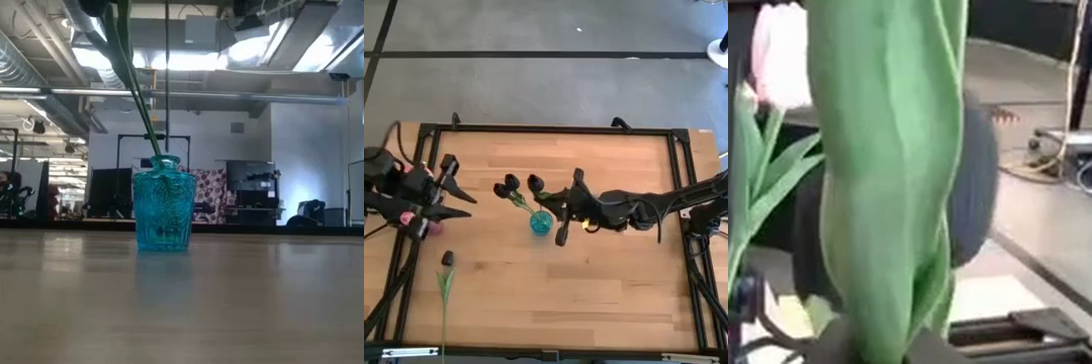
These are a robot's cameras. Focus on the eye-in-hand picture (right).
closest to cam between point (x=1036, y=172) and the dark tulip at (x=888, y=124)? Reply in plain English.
Comparing how far point (x=1036, y=172) and the dark tulip at (x=888, y=124) are from the camera, the nearer is the dark tulip at (x=888, y=124).
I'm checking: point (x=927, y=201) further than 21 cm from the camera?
nope
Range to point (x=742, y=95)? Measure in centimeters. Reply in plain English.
Seen from the camera, point (x=742, y=95) lies at a depth of 40.0 cm.
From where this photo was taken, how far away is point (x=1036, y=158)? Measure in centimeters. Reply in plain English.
The camera sees point (x=1036, y=158) at a depth of 433.3 cm.
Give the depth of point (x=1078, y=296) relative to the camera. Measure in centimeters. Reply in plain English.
In camera coordinates, point (x=1078, y=296) has a depth of 269.0 cm.
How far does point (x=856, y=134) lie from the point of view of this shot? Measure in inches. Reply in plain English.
From the lens, point (x=856, y=134) is about 3.4 in away.
